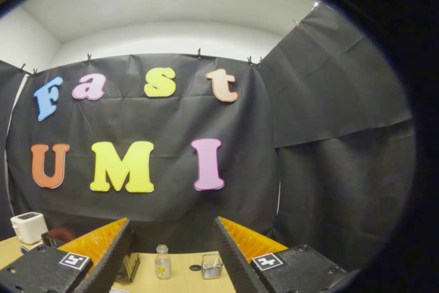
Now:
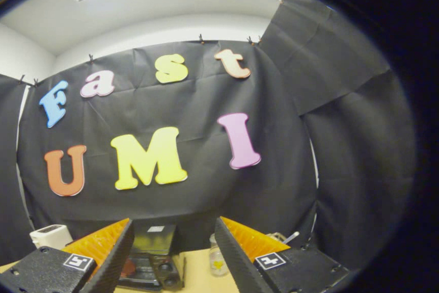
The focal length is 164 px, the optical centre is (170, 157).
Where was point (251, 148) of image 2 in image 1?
[217, 173]
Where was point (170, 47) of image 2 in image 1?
[165, 58]
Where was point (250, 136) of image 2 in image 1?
[218, 163]
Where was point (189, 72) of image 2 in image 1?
[177, 88]
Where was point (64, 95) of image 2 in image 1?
[58, 91]
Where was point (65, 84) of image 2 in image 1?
[60, 80]
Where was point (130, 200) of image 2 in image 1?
[101, 200]
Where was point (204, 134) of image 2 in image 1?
[176, 153]
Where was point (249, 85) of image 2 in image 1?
[233, 111]
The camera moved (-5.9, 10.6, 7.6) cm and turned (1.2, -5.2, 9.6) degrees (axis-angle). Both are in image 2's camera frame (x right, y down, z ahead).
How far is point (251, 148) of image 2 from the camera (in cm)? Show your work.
Same point in image 1: (217, 173)
Lens distortion: too large to triangulate
Depth ~ 73.1 cm
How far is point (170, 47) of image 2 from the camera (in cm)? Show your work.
Same point in image 1: (165, 58)
Lens distortion: too large to triangulate
Depth ~ 87.2 cm
